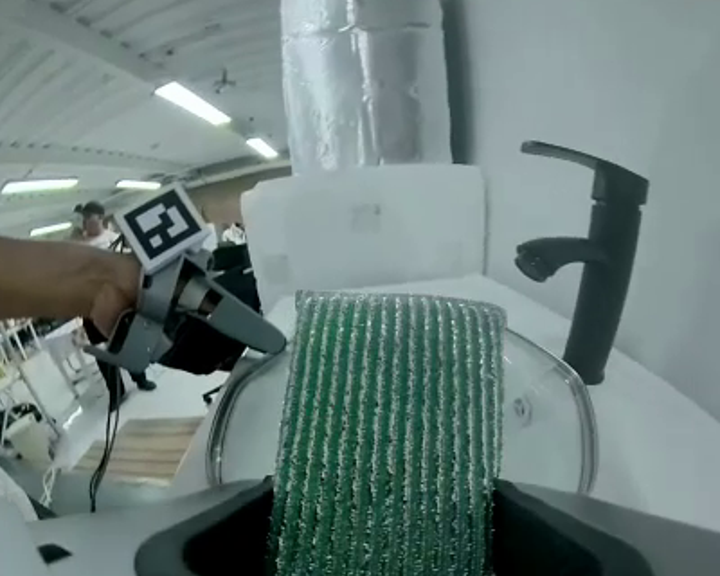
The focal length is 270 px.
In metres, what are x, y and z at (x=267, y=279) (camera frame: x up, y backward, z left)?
(0.021, -0.578, 0.198)

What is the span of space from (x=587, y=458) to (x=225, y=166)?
19.871 feet

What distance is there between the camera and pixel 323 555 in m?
0.053

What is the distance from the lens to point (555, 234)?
0.339 m

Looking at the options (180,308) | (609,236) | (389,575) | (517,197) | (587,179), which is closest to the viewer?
(389,575)

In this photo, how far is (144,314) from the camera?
0.196 metres

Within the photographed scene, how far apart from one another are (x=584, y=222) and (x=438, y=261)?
0.309m

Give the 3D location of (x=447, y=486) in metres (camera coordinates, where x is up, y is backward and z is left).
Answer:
(-0.057, -0.062, -0.025)

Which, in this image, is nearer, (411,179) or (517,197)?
(517,197)

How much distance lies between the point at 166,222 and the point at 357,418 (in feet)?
0.764

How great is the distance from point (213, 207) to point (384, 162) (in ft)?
18.438

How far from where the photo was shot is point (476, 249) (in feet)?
1.840

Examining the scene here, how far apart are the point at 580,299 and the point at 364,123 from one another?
55.5 centimetres

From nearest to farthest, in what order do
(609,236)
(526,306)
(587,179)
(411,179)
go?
(609,236)
(587,179)
(526,306)
(411,179)

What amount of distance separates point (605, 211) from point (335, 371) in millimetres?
217

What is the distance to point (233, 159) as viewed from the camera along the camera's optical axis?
16.144 ft

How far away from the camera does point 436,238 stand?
55.9 centimetres

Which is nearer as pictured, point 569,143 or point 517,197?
point 569,143

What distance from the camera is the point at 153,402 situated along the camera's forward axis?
2052 millimetres

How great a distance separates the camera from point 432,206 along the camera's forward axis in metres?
0.548

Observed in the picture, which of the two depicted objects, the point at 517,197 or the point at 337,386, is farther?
the point at 517,197

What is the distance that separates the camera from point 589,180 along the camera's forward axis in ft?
0.876

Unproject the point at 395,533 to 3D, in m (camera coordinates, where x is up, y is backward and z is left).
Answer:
(-0.068, -0.055, -0.009)
